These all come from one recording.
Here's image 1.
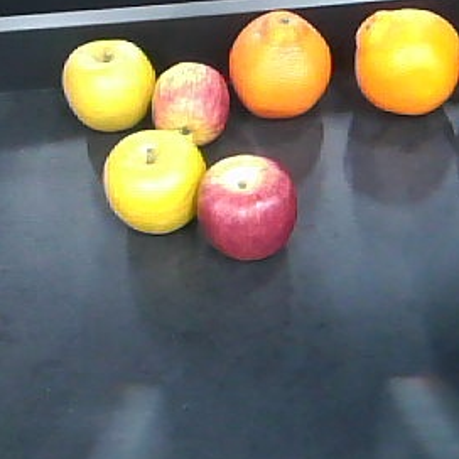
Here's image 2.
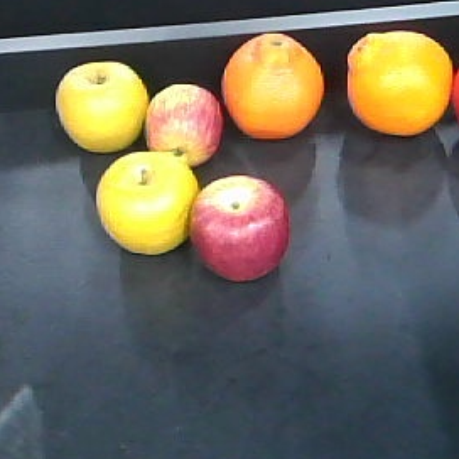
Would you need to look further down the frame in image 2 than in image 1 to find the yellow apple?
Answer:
yes
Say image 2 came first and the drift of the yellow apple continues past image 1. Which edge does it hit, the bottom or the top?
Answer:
the top
